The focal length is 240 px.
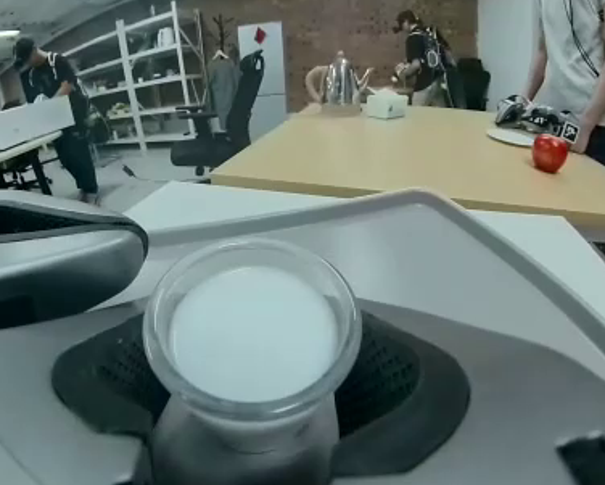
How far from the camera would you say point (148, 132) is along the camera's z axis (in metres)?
3.23

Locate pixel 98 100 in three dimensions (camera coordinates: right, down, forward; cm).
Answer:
(-350.9, -229.8, 279.6)

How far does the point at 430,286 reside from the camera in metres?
0.18

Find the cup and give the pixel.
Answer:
[250,335]

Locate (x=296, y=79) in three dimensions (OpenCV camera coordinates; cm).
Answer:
(-0.9, -217.8, 282.4)

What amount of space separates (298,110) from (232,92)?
100.7 cm

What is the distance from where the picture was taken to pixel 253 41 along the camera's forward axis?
2063 mm

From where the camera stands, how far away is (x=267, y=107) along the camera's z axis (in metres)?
2.59

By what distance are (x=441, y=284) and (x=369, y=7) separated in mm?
3573

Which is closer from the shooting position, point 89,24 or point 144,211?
point 144,211

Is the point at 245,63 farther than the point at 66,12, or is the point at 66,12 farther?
the point at 66,12

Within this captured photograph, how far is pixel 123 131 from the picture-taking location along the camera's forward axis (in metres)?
3.07

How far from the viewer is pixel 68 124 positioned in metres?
1.17

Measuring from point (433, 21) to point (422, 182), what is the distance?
3.51 m

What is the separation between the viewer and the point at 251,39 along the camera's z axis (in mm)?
2049

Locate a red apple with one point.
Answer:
(551, 153)

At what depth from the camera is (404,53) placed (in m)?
2.48

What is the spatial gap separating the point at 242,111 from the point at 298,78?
6.365 ft

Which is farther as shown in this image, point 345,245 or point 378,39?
point 378,39
